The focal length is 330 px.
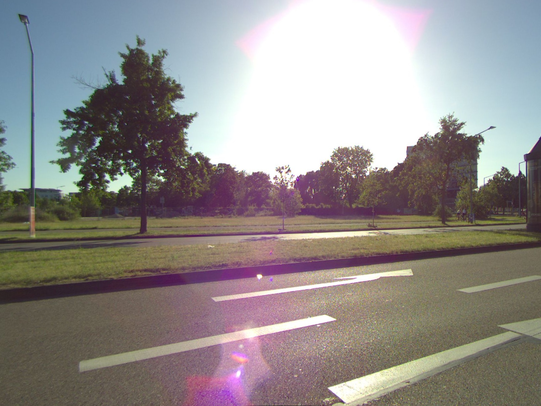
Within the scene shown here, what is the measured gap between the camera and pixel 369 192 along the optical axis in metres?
29.9

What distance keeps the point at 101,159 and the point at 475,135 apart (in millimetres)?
34520

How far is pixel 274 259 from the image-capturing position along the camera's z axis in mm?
7781

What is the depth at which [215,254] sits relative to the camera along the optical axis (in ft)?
27.0

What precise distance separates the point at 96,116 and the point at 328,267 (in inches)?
721

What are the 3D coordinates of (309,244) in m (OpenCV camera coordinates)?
(1.19, 1.20, 10.06)

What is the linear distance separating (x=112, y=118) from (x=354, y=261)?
1731 cm

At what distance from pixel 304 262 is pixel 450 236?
834 centimetres

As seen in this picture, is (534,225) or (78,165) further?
(78,165)

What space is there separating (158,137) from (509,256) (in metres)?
20.4

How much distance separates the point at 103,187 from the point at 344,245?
17561 mm

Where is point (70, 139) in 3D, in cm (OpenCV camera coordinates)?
(-1124, -342, 1936)

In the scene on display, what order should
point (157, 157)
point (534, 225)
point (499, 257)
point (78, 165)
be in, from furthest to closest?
point (157, 157)
point (78, 165)
point (534, 225)
point (499, 257)

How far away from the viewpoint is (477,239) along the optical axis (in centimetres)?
1219

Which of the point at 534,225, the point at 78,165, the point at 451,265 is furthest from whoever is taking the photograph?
the point at 78,165

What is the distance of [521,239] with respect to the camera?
1296 centimetres

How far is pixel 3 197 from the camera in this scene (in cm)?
7118

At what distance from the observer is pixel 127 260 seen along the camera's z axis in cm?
739

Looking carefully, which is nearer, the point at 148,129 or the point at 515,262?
the point at 515,262

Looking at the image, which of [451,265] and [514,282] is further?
[451,265]

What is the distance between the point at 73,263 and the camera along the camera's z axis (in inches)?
273

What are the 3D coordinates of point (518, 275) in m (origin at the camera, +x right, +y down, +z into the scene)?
(5.39, 1.52, 6.96)

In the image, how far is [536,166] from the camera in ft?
58.2
